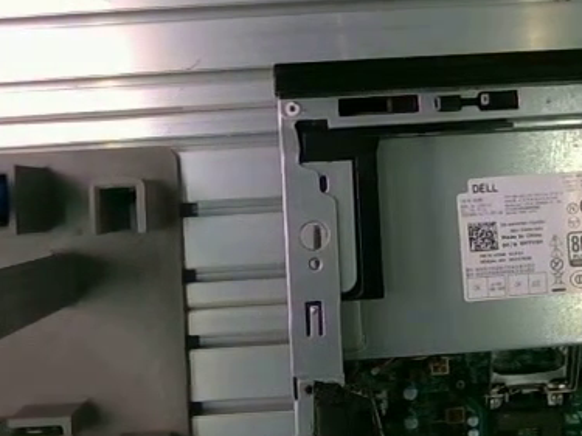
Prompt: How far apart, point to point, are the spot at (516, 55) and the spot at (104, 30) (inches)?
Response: 10

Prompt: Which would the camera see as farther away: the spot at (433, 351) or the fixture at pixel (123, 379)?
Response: fixture at pixel (123, 379)

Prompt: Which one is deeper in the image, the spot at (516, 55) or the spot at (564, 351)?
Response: spot at (564, 351)

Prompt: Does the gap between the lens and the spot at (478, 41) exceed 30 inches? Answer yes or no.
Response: No.

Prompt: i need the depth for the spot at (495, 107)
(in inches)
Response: 8

